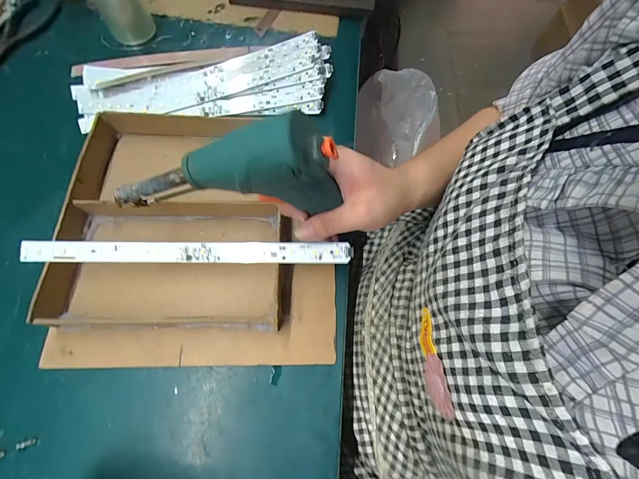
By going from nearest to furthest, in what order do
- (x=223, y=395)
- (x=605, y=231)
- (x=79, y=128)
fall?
(x=605, y=231) < (x=223, y=395) < (x=79, y=128)

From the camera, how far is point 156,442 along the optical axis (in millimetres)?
256

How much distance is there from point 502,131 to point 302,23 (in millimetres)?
364

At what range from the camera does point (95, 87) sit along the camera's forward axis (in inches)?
14.91

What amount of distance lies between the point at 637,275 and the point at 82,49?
23.68 inches

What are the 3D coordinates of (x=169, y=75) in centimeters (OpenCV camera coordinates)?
(-18.9, -20.6, 39.1)

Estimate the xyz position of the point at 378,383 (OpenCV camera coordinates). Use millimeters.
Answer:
(56, 138, 297)

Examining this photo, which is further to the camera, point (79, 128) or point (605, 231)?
point (79, 128)

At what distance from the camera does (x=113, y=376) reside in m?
0.271

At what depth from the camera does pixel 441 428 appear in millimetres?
212

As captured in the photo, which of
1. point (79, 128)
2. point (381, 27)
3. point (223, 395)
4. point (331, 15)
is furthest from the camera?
point (381, 27)

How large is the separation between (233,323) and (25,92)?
15.75 inches

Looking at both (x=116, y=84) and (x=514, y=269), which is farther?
(x=116, y=84)

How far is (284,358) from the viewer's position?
0.916 ft

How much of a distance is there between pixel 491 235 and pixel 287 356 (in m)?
0.194

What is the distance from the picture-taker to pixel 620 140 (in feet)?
0.519

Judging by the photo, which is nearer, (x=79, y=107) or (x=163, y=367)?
(x=163, y=367)

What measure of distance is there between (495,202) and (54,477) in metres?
0.383

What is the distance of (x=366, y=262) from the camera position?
1.293ft

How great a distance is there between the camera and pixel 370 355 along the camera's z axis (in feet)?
1.017

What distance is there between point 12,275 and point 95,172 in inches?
4.92

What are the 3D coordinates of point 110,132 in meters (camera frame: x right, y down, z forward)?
(-0.237, -0.121, 0.352)

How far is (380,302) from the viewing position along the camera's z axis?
12.65 inches
